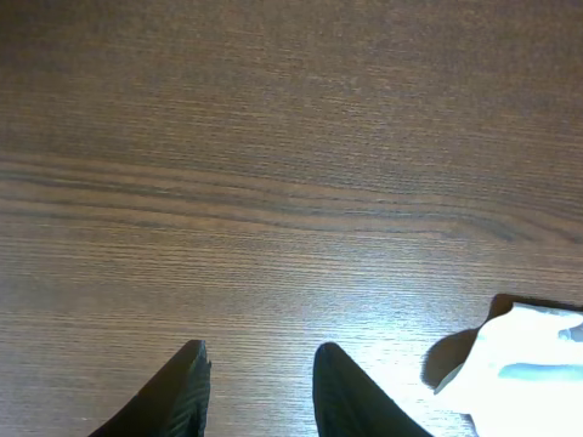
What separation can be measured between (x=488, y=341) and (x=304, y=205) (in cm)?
16.0

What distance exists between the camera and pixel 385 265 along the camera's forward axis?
26.8 centimetres

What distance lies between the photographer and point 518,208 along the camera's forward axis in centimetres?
27.9

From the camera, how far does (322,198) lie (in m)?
0.26

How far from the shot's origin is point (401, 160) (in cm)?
26.1

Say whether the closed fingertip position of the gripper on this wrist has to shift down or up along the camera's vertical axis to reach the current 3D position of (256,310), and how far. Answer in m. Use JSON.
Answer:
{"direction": "down", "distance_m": 0.025}

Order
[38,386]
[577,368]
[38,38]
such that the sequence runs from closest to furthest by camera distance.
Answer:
[38,38] → [38,386] → [577,368]

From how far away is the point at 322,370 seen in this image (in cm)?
8.9

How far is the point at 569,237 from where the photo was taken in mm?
288

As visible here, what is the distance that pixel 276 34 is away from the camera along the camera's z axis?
239 mm

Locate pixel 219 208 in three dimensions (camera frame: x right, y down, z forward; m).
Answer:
(-0.046, -0.006, 0.245)

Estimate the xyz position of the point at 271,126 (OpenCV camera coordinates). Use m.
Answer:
(-0.013, -0.057, 0.245)

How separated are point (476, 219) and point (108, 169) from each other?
0.24 meters

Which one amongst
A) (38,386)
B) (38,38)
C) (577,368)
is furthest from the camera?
(577,368)

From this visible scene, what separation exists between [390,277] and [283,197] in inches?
3.55

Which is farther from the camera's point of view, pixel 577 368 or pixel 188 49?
pixel 577 368

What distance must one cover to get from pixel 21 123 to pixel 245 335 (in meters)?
0.19

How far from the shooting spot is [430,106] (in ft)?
0.85

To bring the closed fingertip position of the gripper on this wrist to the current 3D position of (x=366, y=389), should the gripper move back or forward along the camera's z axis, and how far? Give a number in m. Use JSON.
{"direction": "back", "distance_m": 0.025}

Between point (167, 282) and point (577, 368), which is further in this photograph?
point (577, 368)

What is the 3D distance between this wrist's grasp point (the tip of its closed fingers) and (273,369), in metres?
0.18

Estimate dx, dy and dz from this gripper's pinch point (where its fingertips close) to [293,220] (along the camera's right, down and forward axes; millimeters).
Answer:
(9, -33, 159)

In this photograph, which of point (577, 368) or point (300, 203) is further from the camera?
point (577, 368)

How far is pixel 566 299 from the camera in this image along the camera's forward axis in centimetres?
29.3

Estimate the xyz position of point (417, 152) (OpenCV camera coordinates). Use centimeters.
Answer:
(8.1, -4.3, 26.2)

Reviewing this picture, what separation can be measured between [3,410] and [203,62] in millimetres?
255

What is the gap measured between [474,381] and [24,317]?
29.7 cm
